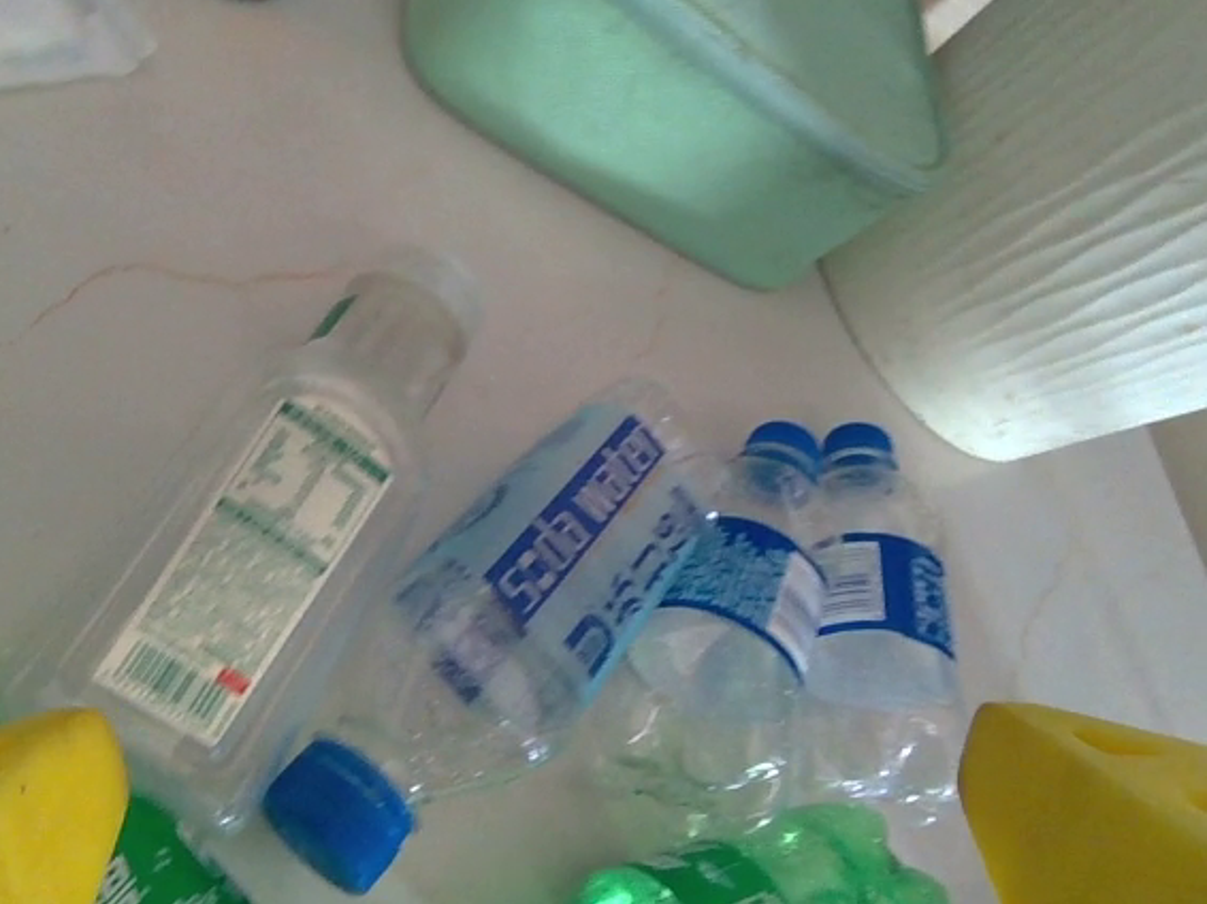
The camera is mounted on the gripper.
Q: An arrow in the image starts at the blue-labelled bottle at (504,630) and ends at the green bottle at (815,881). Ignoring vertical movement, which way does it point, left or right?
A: right
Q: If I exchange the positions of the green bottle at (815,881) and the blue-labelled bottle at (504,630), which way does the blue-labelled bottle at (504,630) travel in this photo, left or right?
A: right
